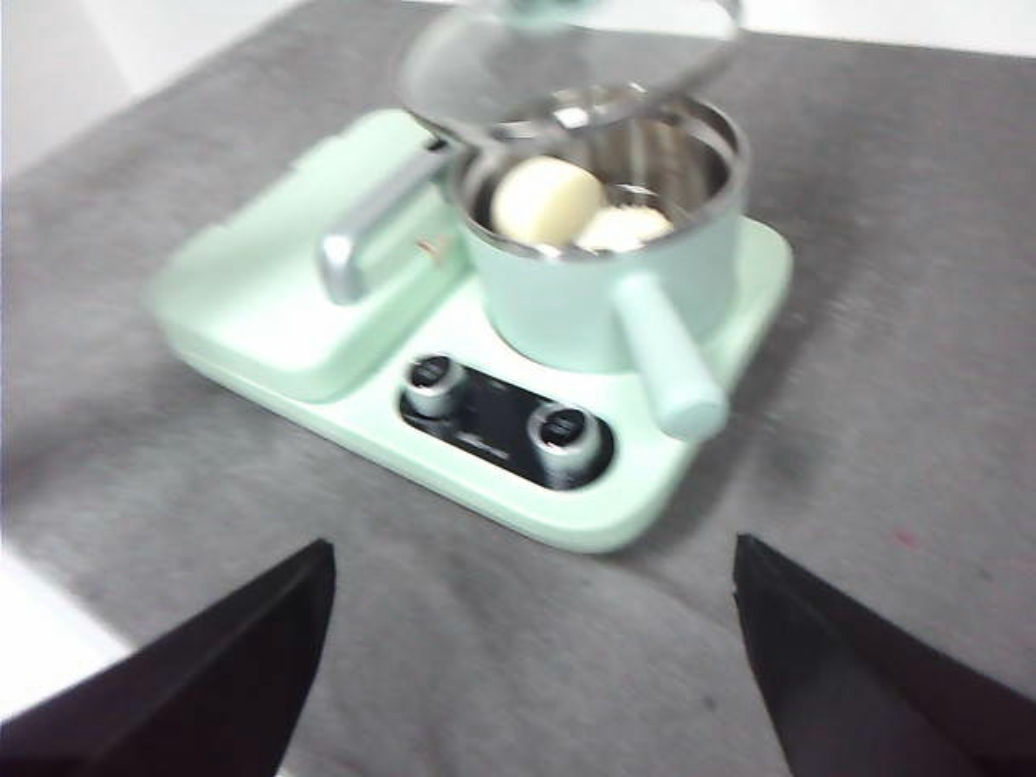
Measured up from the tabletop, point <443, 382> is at 0.07 meters.
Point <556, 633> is 0.00 meters above the tabletop.
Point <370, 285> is 0.09 meters above the tabletop.
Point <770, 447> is 0.00 meters above the tabletop.
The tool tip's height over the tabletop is 0.24 meters.
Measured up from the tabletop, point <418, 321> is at 0.06 meters.
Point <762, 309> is 0.05 meters above the tabletop.
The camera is 0.35 meters above the tabletop.
